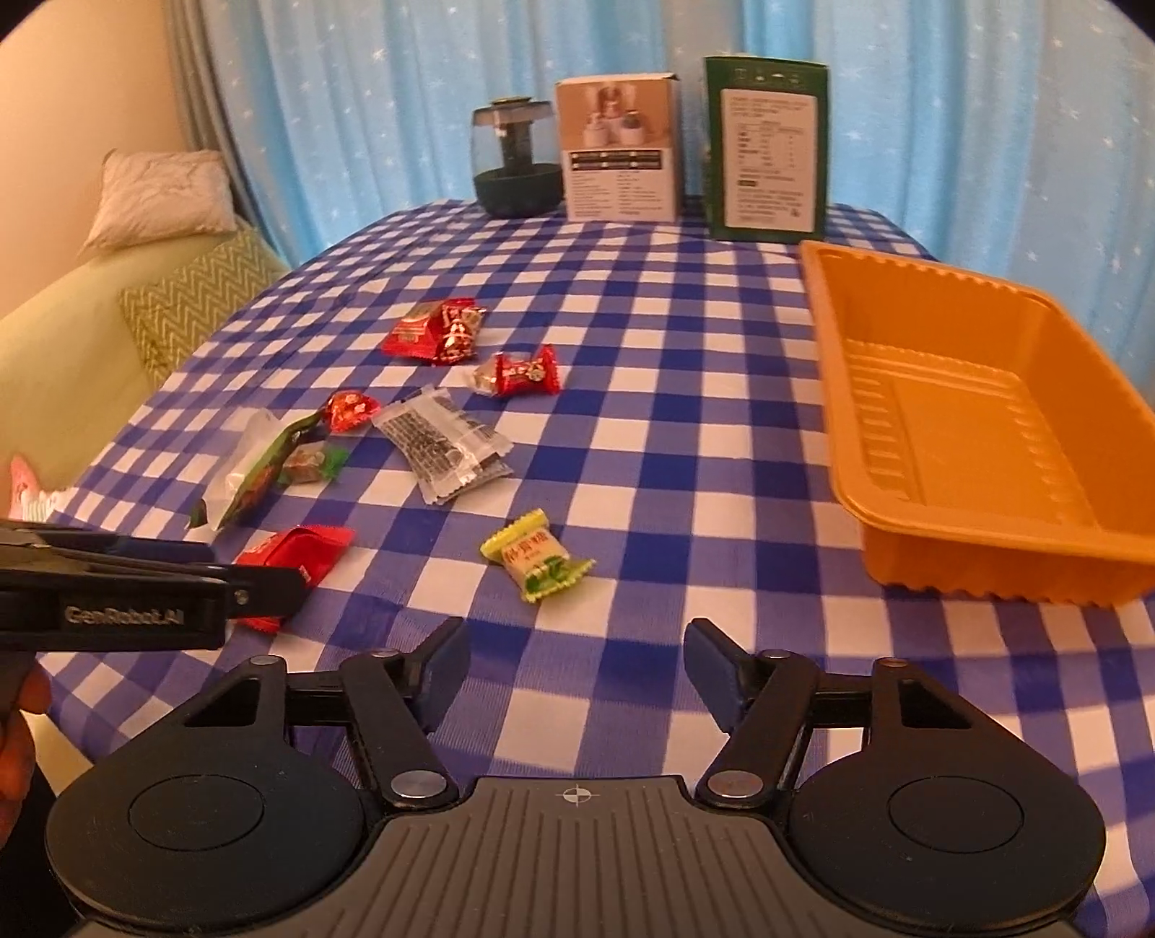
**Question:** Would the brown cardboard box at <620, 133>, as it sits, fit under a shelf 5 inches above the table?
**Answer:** No.

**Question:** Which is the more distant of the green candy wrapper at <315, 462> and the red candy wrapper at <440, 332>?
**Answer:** red candy wrapper

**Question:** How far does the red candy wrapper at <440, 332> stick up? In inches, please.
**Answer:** 1.1

